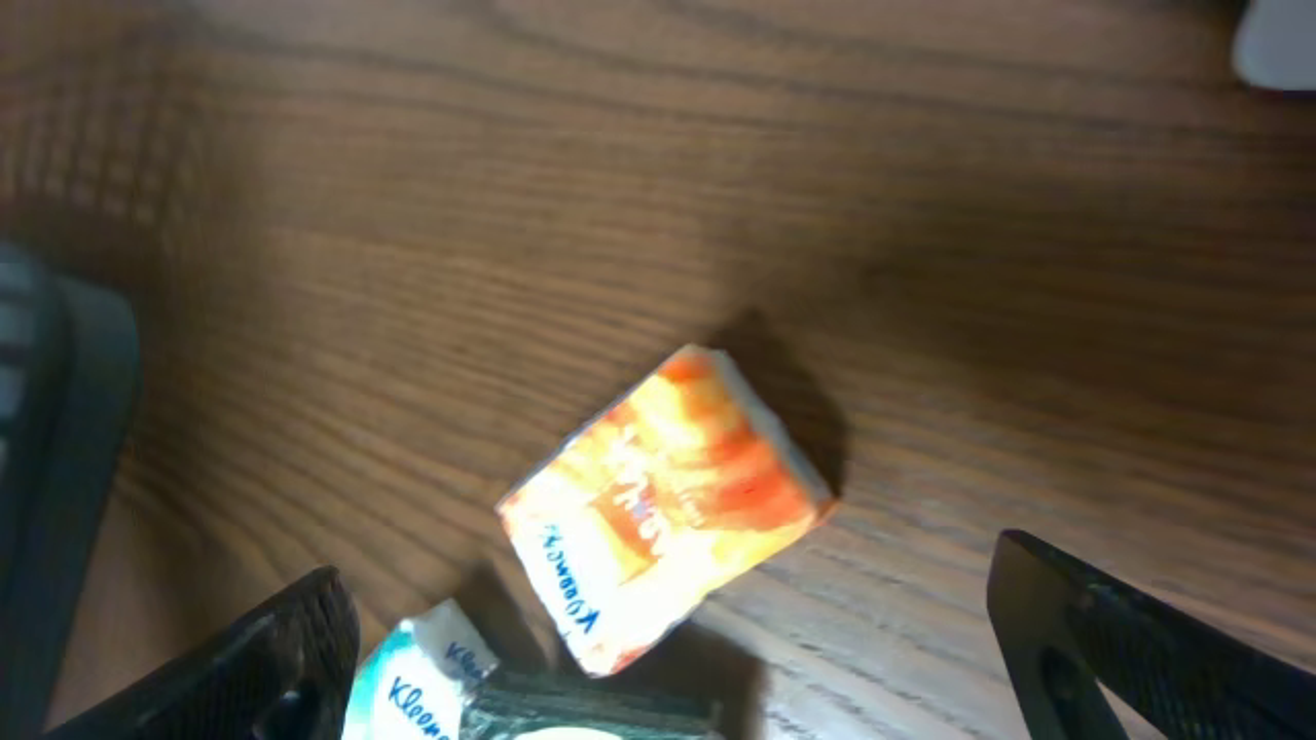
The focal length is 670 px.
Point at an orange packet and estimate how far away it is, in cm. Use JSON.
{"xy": [679, 492], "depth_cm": 15.5}
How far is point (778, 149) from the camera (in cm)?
18.8
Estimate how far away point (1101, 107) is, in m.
0.153
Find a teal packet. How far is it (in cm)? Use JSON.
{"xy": [432, 660], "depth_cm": 18.6}
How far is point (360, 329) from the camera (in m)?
0.257
